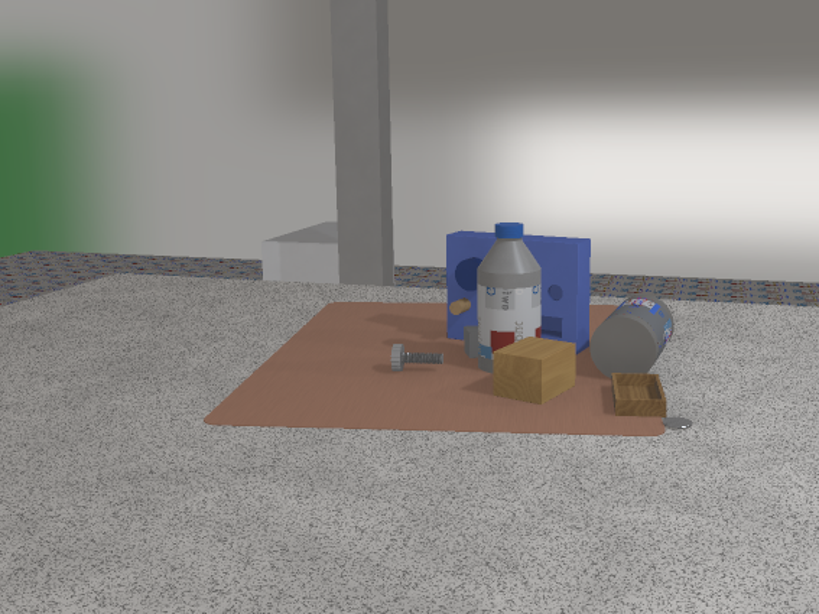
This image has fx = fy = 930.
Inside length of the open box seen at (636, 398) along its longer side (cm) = 8 cm
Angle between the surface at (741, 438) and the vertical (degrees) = 90 degrees
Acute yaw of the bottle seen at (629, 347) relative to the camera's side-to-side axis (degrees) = 66 degrees
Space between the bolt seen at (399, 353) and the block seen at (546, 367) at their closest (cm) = 8 cm
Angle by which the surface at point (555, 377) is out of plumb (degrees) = 0 degrees
